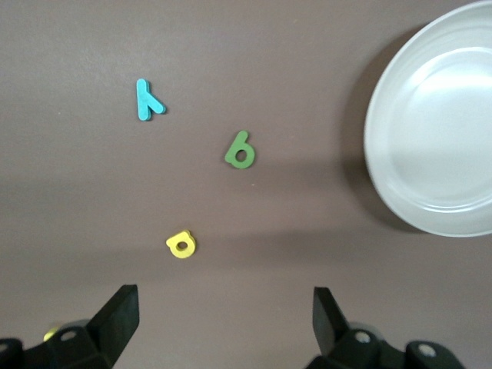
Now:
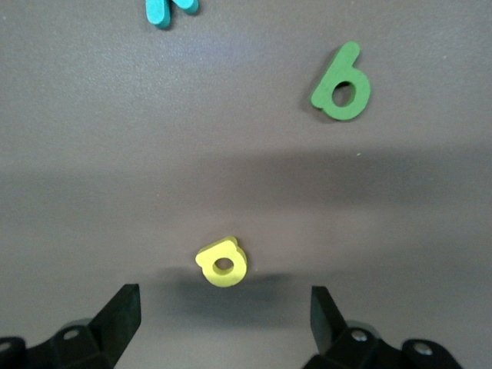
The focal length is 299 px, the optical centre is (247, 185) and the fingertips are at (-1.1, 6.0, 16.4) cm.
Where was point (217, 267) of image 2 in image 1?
[178, 247]
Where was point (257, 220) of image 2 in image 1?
[200, 220]
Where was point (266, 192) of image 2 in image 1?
[204, 205]
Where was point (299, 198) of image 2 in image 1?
[222, 207]
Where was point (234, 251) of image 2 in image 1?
[187, 238]
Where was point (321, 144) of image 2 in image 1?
[232, 180]
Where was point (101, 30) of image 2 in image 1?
[113, 121]
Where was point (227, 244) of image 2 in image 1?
[184, 234]
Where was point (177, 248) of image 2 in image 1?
[155, 237]
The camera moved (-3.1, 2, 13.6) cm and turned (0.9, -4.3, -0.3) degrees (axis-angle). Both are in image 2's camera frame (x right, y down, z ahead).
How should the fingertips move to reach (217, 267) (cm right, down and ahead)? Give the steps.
Match in image 1: (178, 247)
Lens distortion: small, but there's too little parallax to triangulate reliably
Estimated depth ≈ 16.6 cm
Right of the camera = (x - centre x) × depth / focal length = (217 - 247) × 16.6 / 299 = -1.7 cm
Down from the camera = (y - centre y) × depth / focal length = (267 - 185) × 16.6 / 299 = 4.6 cm
Offset = (right, down, depth) - fingertips = (-1.7, 4.6, 16.6) - (-1.1, 6.0, 16.4) = (-0.6, -1.4, 0.2) cm
Would closing now pinch that exact spot? maybe
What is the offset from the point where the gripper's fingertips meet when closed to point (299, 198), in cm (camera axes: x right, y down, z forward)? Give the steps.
Match in image 1: (222, 207)
Lens distortion: small
Without the rotation = (222, 207) rotated by (-0.9, 4.3, 0.3) degrees = (244, 212)
Parallax in x = 244 - 299 = -55 px
Pixels from centre = 244 - 247 = -3 px
Depth = (focal length × move right - pixels from centre × move ahead) / parallax = (299 × (-3.1) - (-3) × 13.6) / (-55) = (-926.9 - (-40.8)) / (-55) = -886.1 / (-55) = 16.1 cm
Right of the camera = (x - centre x) × depth / focal length = (299 - 247) × 16.1 / 299 = 2.8 cm
Down from the camera = (y - centre y) × depth / focal length = (198 - 185) × 16.1 / 299 = 0.7 cm
Offset = (right, down, depth) - fingertips = (2.8, 0.7, 16.1) - (-1.1, 6.0, 16.4) = (3.9, -5.3, -0.3) cm
Would closing now pinch that exact spot? no
